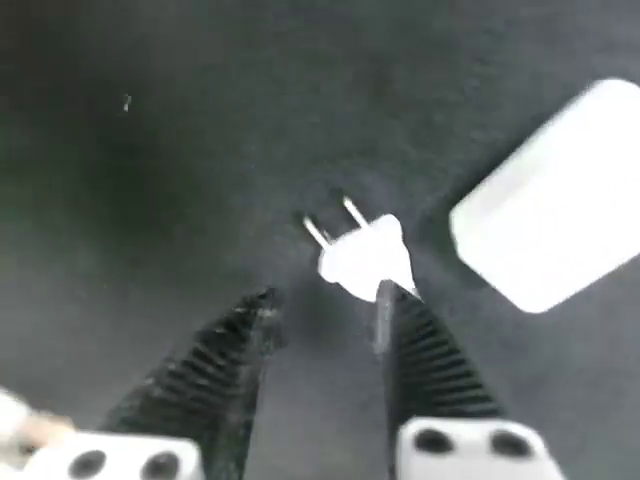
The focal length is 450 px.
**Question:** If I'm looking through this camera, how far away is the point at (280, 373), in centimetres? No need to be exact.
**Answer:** 17 cm.

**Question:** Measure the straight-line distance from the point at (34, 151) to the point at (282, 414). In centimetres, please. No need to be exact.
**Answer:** 13 cm.

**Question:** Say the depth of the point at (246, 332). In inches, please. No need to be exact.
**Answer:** 4 in.

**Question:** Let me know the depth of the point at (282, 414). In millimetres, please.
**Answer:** 178 mm.

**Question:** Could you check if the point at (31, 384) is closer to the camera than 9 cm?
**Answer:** Nope.

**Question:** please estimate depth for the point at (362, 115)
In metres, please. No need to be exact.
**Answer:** 0.12 m.

